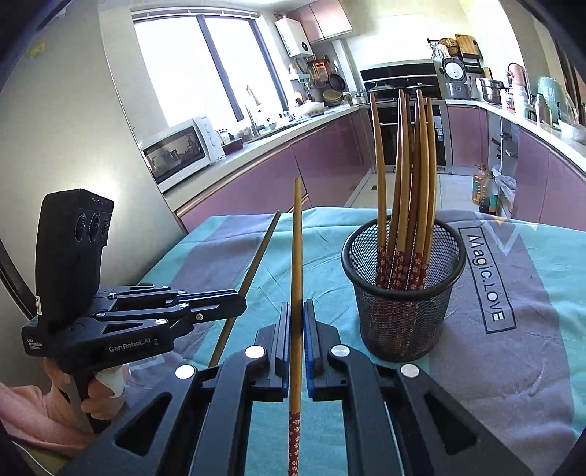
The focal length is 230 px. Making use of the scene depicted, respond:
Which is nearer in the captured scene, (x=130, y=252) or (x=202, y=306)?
(x=202, y=306)

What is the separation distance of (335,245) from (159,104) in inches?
52.03

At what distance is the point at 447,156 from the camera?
1.656 meters

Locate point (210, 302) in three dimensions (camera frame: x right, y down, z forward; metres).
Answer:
(-0.058, 0.034, 0.145)

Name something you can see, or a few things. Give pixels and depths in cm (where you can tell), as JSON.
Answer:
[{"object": "microwave", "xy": [177, 152], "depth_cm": 76.2}, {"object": "black mesh holder", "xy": [401, 311]}]

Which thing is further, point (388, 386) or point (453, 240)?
point (453, 240)

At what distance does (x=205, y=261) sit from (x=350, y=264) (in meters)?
0.297

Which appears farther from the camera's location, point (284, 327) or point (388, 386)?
point (284, 327)

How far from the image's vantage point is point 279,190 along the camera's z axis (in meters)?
1.047

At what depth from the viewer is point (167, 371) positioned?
0.690 ft

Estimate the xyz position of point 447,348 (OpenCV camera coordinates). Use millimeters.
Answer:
(127, 79, 144)

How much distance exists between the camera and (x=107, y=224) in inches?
4.78

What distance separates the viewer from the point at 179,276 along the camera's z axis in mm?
359

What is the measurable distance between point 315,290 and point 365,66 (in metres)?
2.690

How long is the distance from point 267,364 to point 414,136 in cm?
18.2

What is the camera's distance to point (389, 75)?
1.653m

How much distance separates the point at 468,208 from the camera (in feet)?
4.220

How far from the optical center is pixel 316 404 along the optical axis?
145 millimetres
